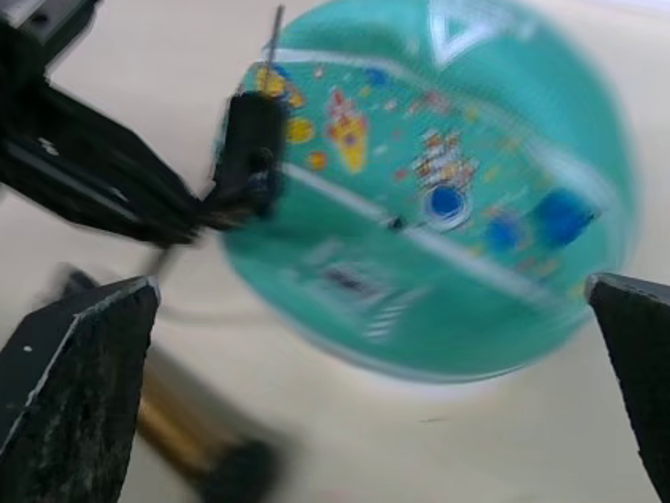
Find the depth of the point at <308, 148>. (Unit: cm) 27.3 cm.
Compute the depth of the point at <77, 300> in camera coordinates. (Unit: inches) 3.1 in.
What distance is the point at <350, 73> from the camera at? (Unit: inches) 10.0 in.
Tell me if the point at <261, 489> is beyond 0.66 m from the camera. No.
